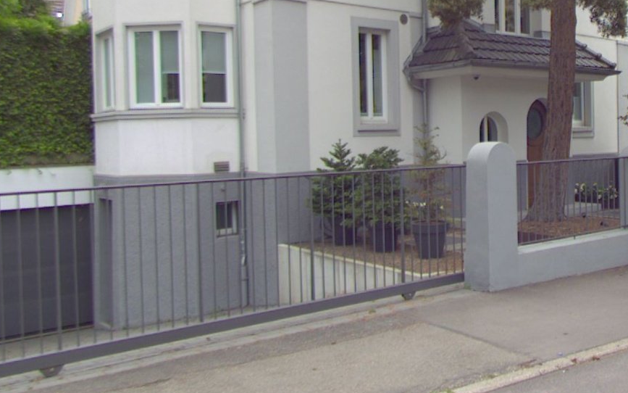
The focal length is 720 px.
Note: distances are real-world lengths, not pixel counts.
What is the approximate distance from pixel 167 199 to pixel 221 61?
8.58 ft

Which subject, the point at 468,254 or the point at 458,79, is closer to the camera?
the point at 468,254

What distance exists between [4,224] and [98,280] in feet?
6.74

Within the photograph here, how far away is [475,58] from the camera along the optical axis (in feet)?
41.2

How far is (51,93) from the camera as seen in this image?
15.5 meters

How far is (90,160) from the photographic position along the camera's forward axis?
15.7 m

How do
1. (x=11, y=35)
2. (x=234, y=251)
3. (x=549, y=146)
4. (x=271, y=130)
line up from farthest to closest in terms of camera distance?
(x=11, y=35) > (x=234, y=251) > (x=271, y=130) > (x=549, y=146)

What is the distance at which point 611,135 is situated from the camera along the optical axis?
17.9 metres

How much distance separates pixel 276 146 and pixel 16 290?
20.1 feet

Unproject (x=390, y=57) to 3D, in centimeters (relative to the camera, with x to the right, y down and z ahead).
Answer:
(152, -265, 1414)

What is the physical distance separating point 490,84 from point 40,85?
29.4 ft

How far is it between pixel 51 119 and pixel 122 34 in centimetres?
288

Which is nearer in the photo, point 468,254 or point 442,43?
point 468,254

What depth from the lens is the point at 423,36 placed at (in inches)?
564

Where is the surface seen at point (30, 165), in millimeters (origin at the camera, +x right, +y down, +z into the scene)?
(-5313, -602, 14973)

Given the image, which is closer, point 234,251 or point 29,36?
point 234,251

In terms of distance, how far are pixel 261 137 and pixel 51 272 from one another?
17.7 feet

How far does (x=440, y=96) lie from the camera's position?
14.2 metres

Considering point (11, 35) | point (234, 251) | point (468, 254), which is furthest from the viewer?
point (11, 35)

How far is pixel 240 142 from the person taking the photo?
45.2 ft

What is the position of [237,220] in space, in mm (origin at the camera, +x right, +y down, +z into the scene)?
(-1374, 410, 14196)

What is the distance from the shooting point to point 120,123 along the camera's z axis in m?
13.7

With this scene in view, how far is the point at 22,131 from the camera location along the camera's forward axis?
1520 cm
